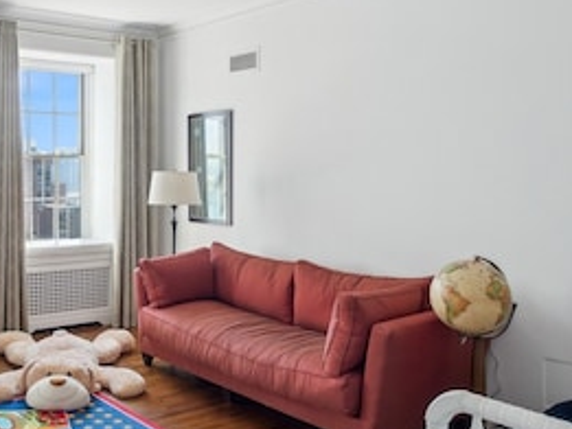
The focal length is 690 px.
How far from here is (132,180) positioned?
579cm

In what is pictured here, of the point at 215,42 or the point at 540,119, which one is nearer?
the point at 540,119

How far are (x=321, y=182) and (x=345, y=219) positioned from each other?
1.03ft

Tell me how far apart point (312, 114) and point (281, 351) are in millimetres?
1726

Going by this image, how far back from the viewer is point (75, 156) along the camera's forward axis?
19.2 feet

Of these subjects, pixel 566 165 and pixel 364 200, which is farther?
pixel 364 200

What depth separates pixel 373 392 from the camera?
11.0 feet

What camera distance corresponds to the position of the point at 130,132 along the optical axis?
575cm

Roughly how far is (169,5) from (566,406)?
3.63 m

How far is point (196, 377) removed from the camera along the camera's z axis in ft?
15.2

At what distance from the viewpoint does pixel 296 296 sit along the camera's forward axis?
4.45 metres

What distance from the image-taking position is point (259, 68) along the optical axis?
5087mm

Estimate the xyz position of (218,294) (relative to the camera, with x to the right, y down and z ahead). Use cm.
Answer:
(-50, 58, 504)

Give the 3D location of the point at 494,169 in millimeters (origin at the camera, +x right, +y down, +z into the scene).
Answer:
(1033, -236, 3862)

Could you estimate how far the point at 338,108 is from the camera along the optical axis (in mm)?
4594

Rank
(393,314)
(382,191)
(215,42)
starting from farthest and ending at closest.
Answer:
(215,42) > (382,191) > (393,314)

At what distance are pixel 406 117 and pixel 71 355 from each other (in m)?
2.56

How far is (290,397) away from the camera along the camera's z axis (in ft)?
11.9

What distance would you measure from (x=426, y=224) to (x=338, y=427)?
130 centimetres

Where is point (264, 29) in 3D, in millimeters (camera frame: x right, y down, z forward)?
(-173, -1338, 5046)

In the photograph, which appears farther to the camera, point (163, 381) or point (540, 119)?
point (163, 381)

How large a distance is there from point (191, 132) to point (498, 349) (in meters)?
2.95

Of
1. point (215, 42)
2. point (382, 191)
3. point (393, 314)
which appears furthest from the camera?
point (215, 42)
